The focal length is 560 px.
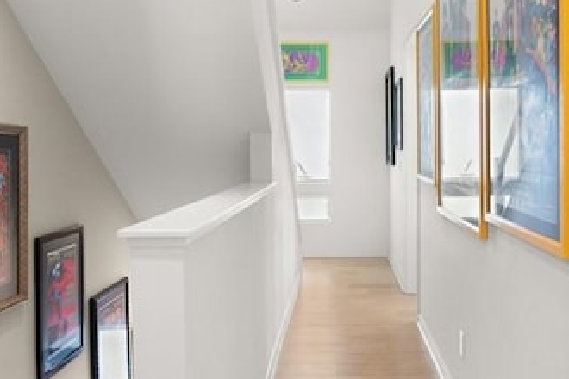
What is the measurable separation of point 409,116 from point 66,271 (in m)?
2.69

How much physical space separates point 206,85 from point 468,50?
1406 millimetres

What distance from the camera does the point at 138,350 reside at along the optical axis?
56.0 inches

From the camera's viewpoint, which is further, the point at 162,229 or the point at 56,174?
the point at 56,174

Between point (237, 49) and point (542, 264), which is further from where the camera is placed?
point (237, 49)

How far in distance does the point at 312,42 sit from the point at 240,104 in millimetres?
3140

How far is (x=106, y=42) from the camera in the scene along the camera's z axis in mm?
2775

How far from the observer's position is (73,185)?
11.0ft

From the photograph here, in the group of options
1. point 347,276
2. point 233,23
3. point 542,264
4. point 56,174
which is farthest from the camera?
point 347,276

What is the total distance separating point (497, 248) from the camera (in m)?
1.94

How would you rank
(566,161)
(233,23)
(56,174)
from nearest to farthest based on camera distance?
1. (566,161)
2. (233,23)
3. (56,174)

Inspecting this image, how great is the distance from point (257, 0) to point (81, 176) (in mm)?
1580

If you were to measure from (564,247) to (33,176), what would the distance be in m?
2.56

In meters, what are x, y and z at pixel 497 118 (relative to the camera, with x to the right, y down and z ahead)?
(0.74, -0.25, 1.86)

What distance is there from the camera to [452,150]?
2.63 metres

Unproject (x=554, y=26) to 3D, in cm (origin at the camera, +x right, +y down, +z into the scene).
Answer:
(68, -41, 131)

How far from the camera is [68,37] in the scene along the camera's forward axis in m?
2.78

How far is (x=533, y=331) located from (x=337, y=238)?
15.0ft

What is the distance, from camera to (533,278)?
159 cm

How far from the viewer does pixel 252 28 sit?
259 centimetres

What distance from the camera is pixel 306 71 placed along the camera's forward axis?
19.8 feet

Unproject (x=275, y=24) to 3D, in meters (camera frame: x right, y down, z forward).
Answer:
(-0.05, -0.93, 3.08)

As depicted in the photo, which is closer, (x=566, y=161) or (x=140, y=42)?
(x=566, y=161)
